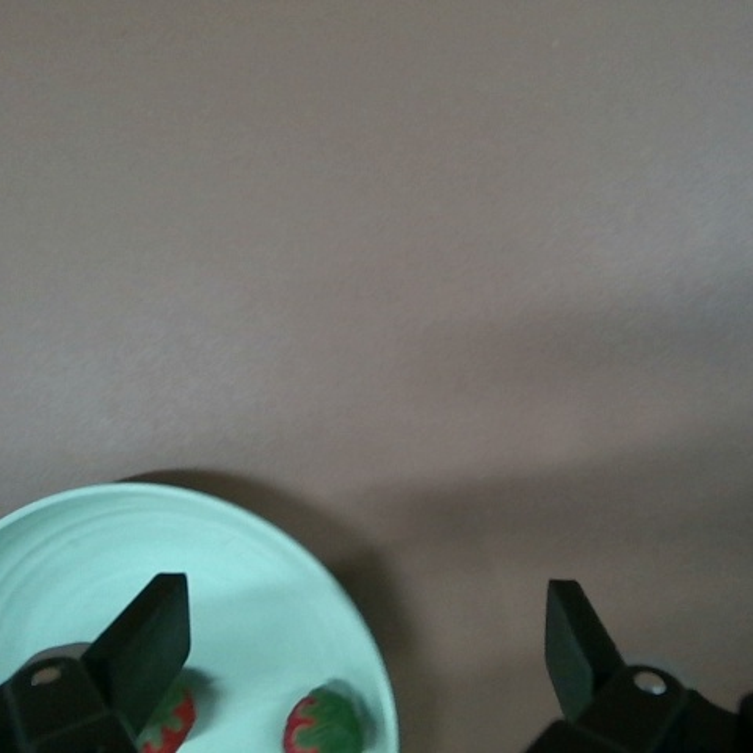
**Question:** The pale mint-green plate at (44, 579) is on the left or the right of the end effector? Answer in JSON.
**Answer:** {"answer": "left"}

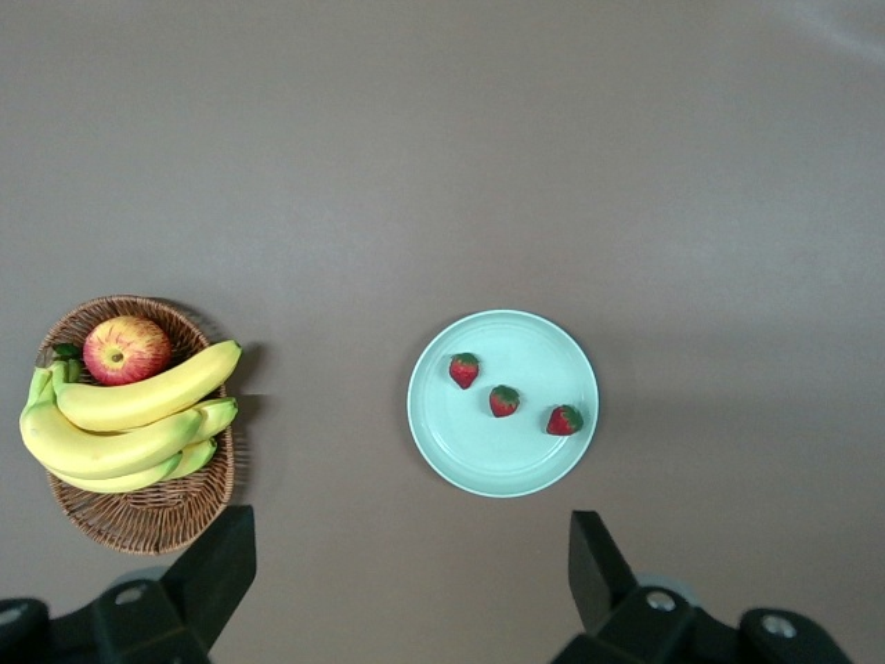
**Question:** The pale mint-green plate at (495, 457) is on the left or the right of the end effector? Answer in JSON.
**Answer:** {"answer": "right"}

